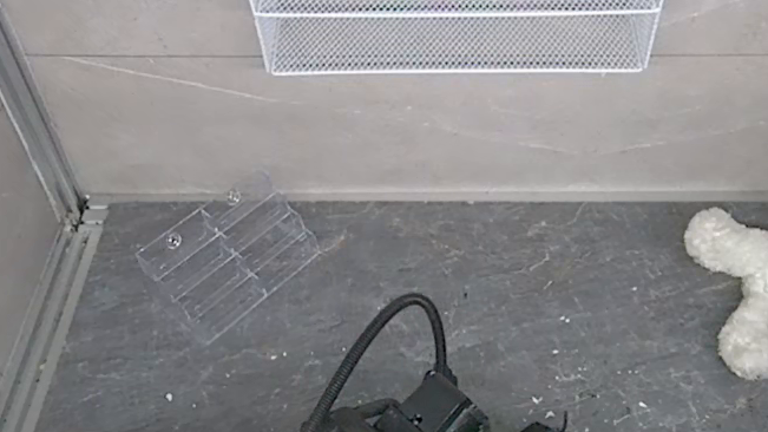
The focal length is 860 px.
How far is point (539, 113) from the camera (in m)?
1.158
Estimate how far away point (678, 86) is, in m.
1.118
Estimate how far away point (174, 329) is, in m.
1.085
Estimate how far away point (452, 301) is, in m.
1.121
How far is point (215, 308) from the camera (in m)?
1.095
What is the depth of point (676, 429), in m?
1.003
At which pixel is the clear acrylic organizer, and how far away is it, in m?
(218, 266), 1.102 m
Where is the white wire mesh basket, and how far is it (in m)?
(314, 10), 0.898 m
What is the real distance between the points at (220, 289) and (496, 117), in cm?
43.0
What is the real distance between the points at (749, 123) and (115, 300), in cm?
88.3
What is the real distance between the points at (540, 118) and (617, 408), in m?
0.407
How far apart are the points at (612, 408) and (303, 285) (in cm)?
43.2
